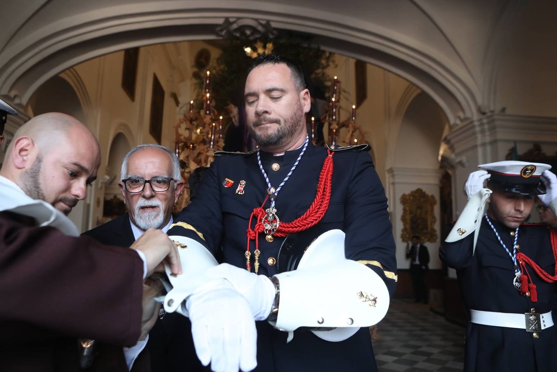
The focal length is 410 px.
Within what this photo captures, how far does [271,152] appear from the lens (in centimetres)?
168

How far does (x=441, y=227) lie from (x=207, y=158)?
26.9ft

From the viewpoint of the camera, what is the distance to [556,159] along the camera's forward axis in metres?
5.90

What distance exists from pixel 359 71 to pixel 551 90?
7213 millimetres

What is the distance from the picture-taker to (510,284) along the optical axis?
2617 millimetres

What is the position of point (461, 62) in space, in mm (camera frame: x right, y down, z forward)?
(2742, -1846, 6188)

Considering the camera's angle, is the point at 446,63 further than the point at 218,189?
Yes

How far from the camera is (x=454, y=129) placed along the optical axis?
21.5 ft

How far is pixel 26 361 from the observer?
103 cm

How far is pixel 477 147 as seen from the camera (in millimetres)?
6129

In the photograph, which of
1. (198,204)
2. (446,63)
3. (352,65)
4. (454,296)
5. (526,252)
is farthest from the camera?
(352,65)

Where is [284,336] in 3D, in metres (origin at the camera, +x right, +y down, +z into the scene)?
(0.02, 0.50, 1.36)

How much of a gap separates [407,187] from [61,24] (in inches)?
332

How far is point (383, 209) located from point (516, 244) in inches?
74.9

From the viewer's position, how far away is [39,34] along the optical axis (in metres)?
5.54

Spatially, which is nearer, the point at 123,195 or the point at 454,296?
the point at 123,195

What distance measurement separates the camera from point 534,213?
18.8 feet

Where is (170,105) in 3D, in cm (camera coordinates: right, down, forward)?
(-457, -338, 1741)

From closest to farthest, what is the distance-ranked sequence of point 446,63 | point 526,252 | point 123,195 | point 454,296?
point 123,195
point 526,252
point 446,63
point 454,296

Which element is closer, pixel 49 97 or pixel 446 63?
pixel 446 63

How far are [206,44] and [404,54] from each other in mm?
13793

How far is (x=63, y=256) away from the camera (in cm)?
91

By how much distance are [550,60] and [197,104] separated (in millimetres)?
5274
